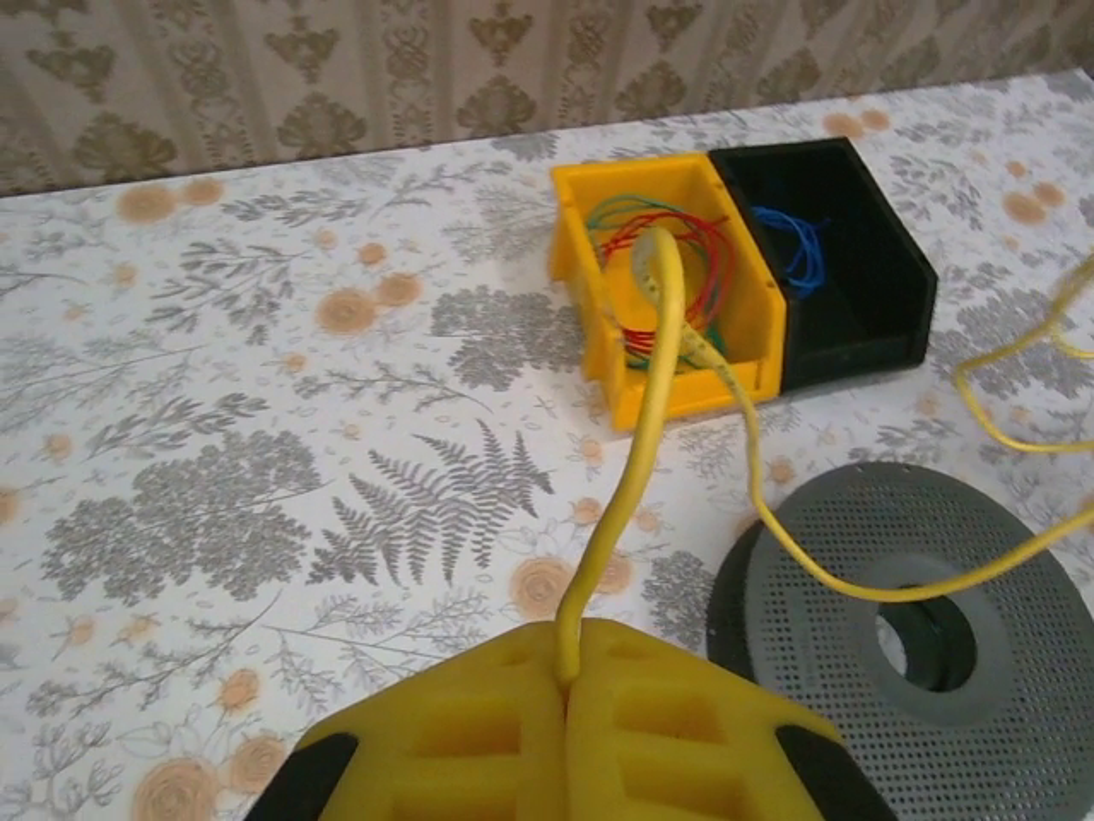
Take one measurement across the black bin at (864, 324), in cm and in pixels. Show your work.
True size ≈ 17.9 cm
Edges: (801, 145), (871, 372)
Size in the image = √((871 − 801)² + (372 − 145)²) = 238 px
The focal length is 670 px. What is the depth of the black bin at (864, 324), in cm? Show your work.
Depth = focal length × true size / size in the image = 670 × 17.9 / 238 = 50.4 cm
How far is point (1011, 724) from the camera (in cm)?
33.0
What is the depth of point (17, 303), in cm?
44.6
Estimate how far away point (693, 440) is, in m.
0.46
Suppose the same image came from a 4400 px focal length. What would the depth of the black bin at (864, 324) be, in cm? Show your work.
Depth = focal length × true size / size in the image = 4400 × 17.9 / 238 = 330.9 cm
